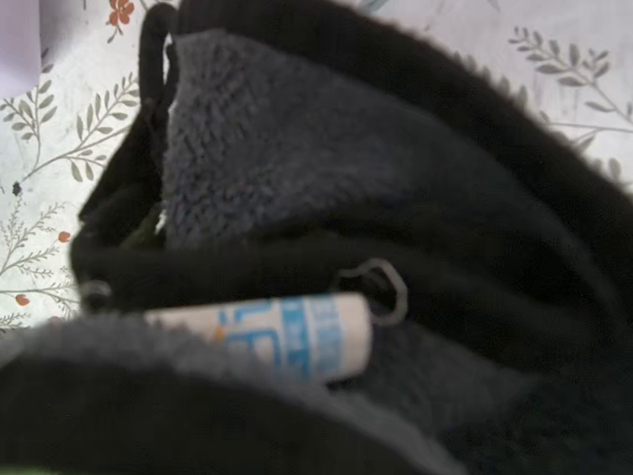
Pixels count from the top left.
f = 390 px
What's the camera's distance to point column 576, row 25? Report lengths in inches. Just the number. 6.6
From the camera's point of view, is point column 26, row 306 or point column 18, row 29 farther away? point column 26, row 306
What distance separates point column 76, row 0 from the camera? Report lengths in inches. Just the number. 6.2
